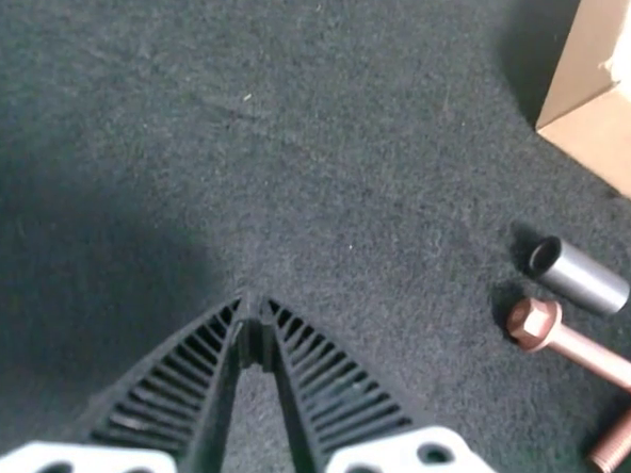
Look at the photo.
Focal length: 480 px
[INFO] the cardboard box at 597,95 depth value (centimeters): 18
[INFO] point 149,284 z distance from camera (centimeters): 14
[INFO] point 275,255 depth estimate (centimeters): 15
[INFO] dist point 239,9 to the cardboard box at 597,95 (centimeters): 13
